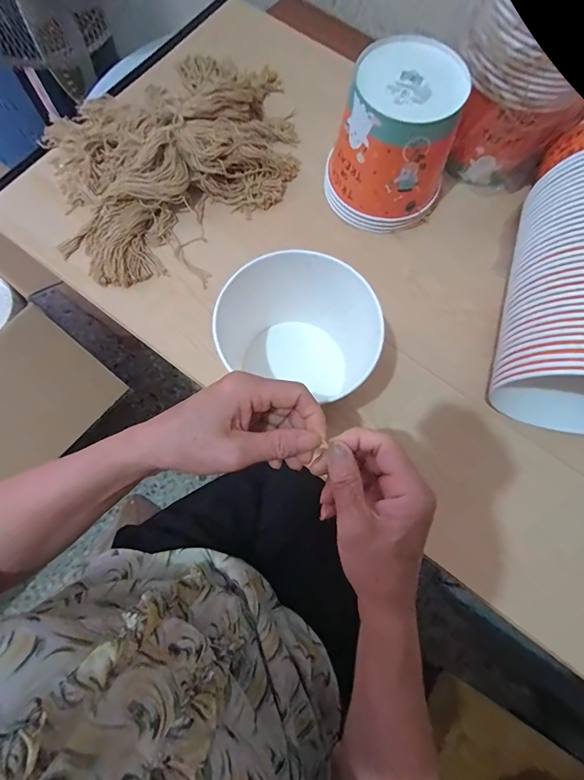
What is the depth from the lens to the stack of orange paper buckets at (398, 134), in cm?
52.0
